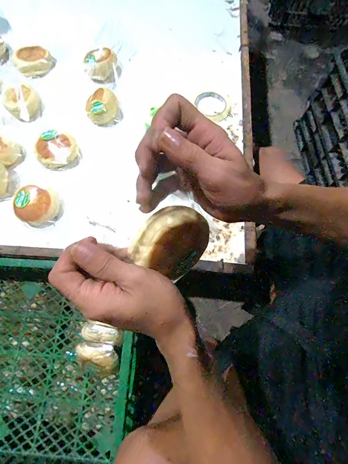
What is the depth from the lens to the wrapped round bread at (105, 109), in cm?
56.4
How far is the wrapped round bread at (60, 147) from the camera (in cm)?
53.0
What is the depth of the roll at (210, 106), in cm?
57.4
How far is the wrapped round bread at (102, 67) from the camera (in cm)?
60.7
